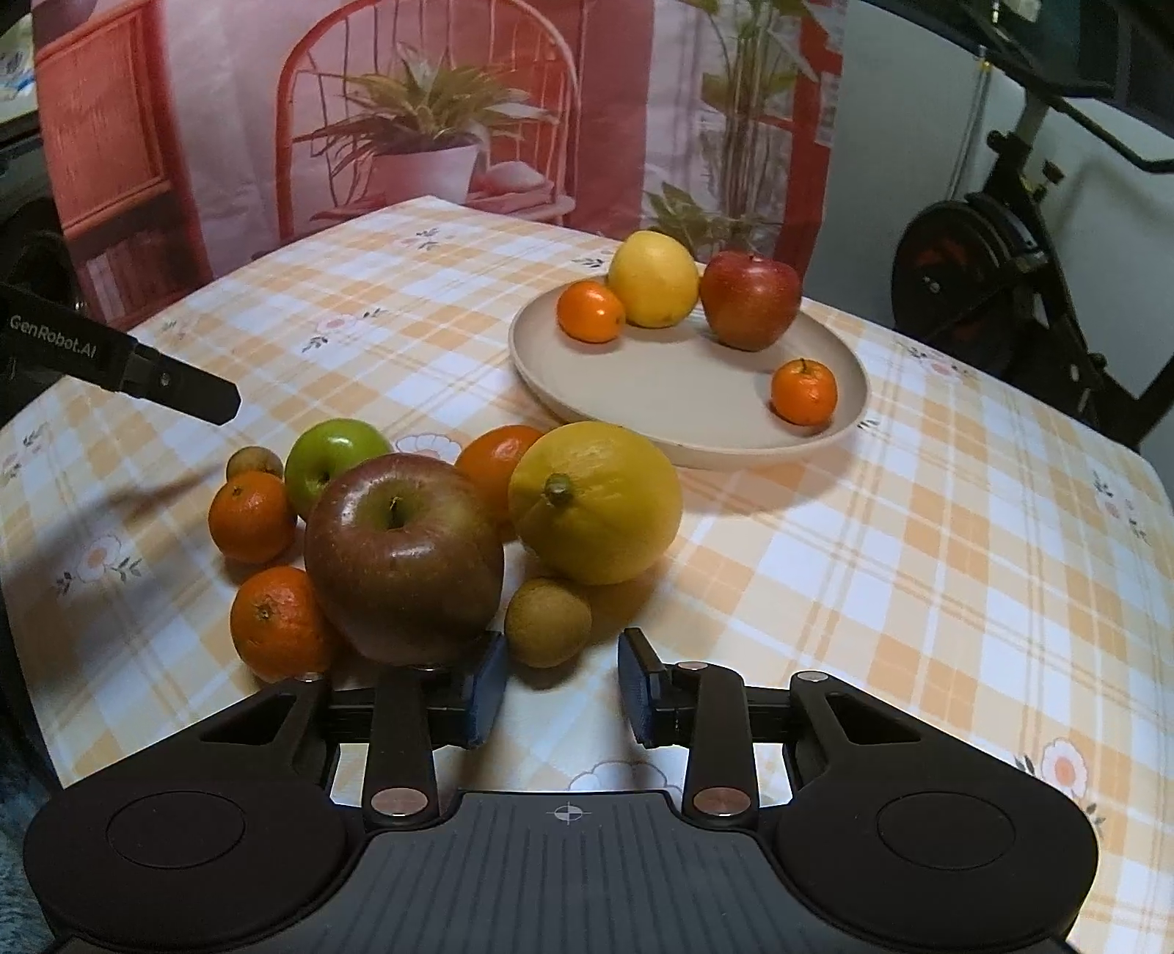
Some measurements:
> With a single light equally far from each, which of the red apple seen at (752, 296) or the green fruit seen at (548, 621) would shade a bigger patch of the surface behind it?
the red apple
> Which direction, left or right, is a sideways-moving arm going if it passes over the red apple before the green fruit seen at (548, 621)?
left
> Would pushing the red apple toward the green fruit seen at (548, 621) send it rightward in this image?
no
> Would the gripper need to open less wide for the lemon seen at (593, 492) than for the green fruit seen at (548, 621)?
no
